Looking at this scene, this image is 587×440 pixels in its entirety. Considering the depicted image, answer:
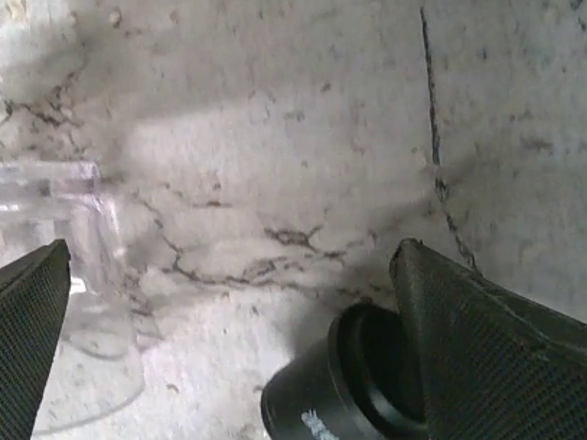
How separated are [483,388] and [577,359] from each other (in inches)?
0.97

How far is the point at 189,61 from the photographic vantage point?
0.545ft

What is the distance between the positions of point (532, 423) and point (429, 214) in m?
0.073

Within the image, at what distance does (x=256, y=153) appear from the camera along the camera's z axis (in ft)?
0.543

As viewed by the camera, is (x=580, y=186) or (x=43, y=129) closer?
(x=580, y=186)

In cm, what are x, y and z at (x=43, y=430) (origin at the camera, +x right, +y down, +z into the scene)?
(-10.2, 8.7, 22.7)

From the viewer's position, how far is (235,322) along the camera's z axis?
0.181 m

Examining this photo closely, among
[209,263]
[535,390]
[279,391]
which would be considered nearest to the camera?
[535,390]

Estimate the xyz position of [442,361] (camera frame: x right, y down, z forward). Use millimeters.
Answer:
(30, 29, 121)

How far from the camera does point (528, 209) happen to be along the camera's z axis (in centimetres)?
14.4

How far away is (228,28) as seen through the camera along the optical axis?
159mm

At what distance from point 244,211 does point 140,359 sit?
0.234 ft

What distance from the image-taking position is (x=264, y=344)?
0.179 metres

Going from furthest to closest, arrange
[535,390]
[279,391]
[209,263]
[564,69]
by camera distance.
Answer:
[209,263] → [279,391] → [564,69] → [535,390]

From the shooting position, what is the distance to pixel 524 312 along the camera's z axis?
0.333 feet

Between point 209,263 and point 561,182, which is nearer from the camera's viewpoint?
point 561,182

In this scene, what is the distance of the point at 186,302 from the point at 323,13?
0.100 meters

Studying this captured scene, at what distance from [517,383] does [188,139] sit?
0.117m

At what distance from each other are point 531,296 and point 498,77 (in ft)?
0.181

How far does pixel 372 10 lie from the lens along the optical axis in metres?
0.145

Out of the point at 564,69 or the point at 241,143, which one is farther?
the point at 241,143

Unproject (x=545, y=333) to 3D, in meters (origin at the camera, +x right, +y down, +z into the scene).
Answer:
(0.039, 0.017, 0.092)

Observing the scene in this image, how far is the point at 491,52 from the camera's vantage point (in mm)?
138
